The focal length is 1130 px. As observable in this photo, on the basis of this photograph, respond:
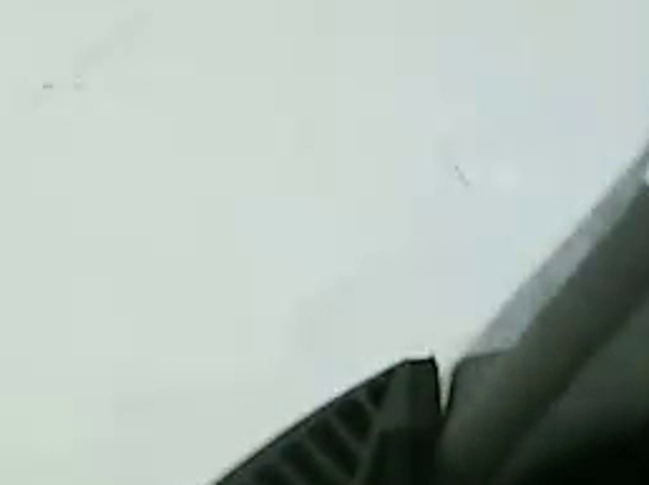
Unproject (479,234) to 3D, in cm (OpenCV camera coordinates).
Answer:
(5.5, -0.3, 40.3)

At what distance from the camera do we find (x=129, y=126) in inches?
14.28

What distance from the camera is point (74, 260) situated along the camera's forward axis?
399 mm

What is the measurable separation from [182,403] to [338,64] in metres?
0.17

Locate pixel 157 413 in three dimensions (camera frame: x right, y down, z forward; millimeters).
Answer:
(-63, 65, 455)

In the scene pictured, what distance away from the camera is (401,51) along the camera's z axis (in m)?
0.34

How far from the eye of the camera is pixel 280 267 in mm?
405

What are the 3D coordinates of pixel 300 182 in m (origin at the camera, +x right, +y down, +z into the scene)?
(-0.008, -0.020, 0.378)

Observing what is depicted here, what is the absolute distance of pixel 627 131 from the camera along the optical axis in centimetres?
37.6

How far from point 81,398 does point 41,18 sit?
16.1 centimetres

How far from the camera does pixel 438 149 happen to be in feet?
1.23

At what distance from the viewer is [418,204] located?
0.39 m

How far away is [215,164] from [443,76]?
0.258 feet

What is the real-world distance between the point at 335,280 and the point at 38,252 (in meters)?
0.10

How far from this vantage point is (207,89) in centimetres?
35.3

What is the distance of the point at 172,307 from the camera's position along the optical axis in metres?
0.42
